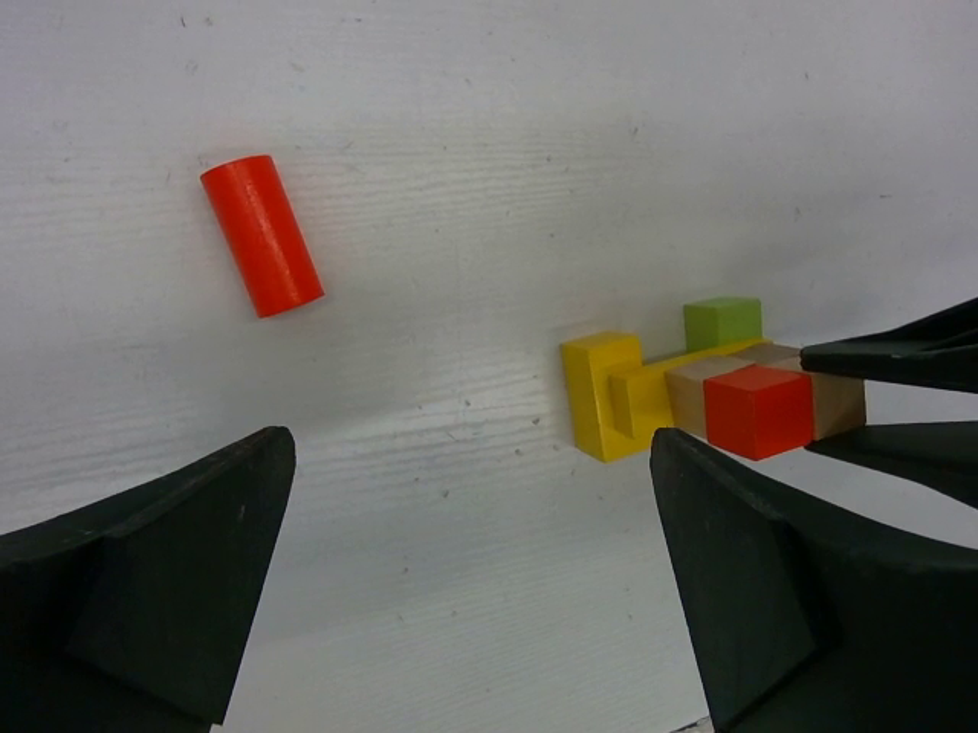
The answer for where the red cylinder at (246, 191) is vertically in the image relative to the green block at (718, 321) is up.
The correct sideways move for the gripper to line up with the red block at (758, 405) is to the right.
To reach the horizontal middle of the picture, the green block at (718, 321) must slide left.
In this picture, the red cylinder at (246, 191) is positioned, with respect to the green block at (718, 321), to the left.
